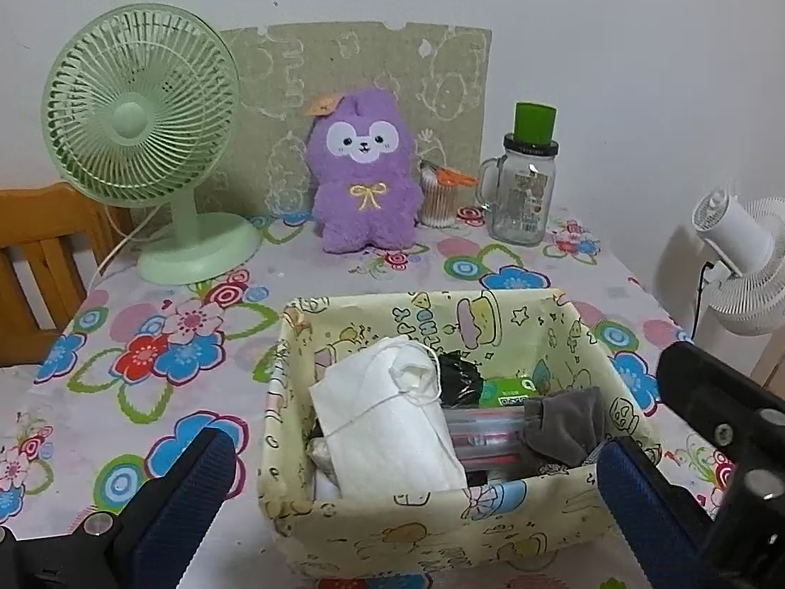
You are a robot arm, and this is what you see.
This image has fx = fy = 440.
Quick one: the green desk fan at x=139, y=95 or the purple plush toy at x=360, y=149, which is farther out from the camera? That would be the purple plush toy.
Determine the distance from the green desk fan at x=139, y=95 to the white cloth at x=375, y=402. roughly 13.4 inches
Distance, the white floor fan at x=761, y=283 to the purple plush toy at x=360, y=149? Roughly 27.5 inches.
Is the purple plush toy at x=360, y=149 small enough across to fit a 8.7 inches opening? yes
